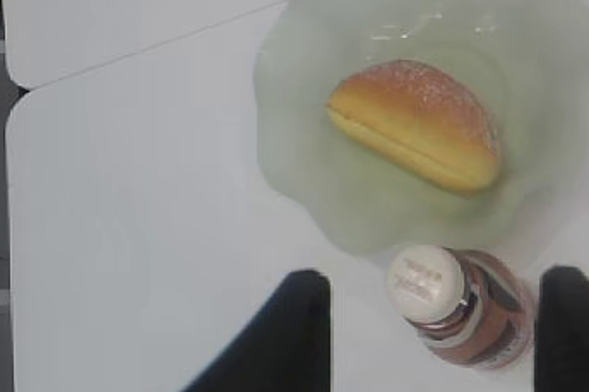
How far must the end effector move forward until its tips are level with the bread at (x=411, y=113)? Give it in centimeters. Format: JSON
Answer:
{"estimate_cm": 35}
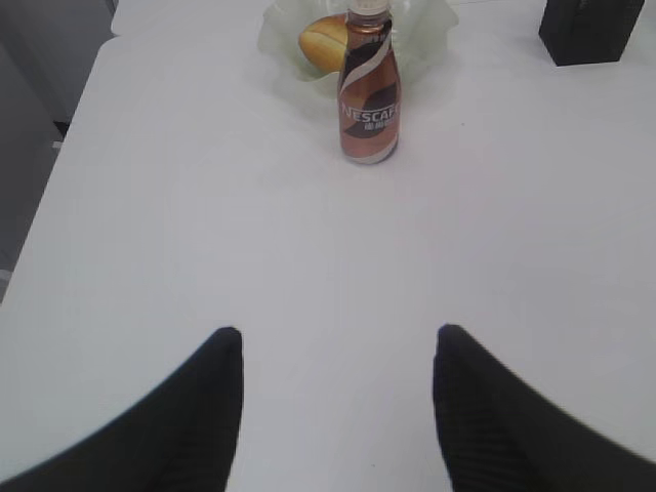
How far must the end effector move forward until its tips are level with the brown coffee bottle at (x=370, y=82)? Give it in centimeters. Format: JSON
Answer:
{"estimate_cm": 34}
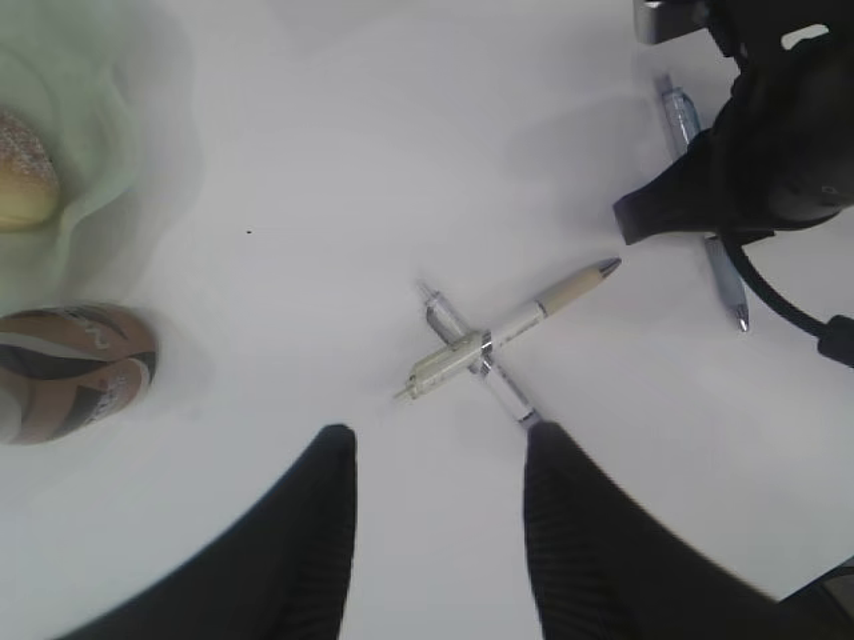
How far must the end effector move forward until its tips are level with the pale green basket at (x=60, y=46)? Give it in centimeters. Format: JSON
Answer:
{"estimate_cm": 27}
